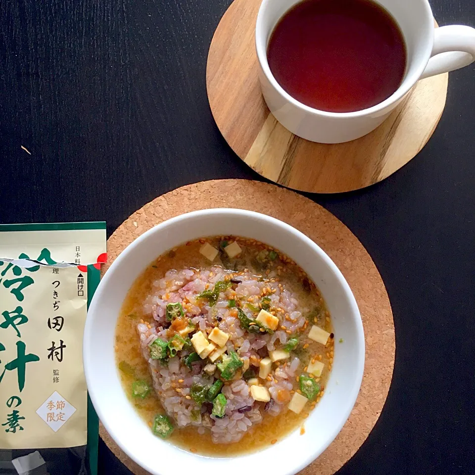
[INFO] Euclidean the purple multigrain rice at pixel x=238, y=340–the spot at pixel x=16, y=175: 0.18 meters.
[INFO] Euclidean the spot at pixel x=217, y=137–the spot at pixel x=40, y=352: 0.18 meters.
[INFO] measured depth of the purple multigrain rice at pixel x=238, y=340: 0.42 meters.
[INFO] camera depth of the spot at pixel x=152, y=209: 0.46 meters.
